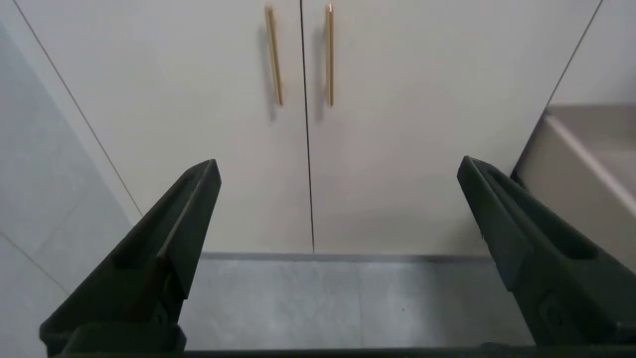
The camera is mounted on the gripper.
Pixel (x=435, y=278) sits 87.8 centimetres from the camera.
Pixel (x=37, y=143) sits 52.2 centimetres from the camera.
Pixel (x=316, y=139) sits 59.2 centimetres from the camera.
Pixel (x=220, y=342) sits 76.5 centimetres from the camera.
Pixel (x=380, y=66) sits 49.6 centimetres from the camera.
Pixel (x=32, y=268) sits 51.8 centimetres from the camera.
